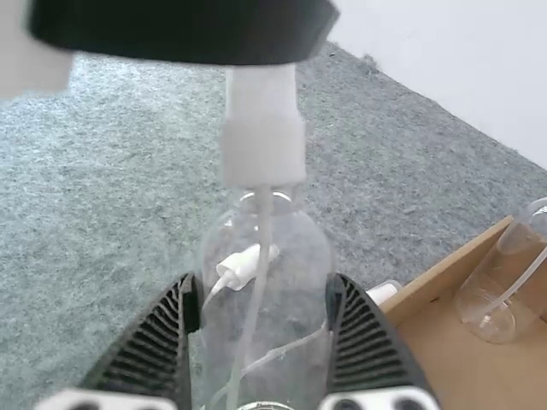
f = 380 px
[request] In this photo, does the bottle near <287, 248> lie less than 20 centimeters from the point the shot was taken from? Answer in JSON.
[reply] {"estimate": true}
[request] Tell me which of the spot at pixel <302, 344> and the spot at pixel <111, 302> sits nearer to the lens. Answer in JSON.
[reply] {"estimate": "spot at pixel <302, 344>"}
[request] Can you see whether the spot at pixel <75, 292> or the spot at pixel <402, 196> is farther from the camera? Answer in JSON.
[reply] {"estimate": "spot at pixel <402, 196>"}
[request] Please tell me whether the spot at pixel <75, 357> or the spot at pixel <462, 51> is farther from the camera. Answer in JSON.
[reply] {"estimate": "spot at pixel <462, 51>"}
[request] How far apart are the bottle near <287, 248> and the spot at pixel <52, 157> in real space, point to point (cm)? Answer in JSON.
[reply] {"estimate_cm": 29.4}
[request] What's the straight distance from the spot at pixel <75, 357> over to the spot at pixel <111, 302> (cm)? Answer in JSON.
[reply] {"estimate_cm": 3.8}
